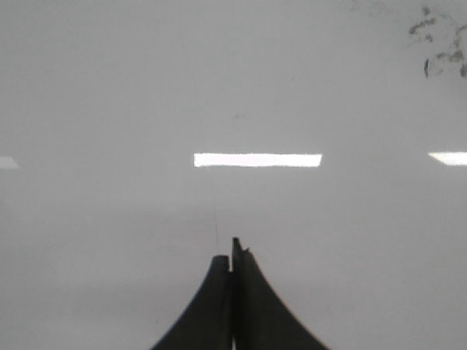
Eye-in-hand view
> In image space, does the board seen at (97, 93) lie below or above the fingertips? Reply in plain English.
The board seen at (97, 93) appears above the fingertips in the picture.
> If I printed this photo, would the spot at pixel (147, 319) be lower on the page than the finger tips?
Yes.
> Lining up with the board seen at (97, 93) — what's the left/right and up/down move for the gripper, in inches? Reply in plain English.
About 4.5 inches to the left and 1.0 inches up.
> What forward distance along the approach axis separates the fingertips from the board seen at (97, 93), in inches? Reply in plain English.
About 9.0 inches along the axis.
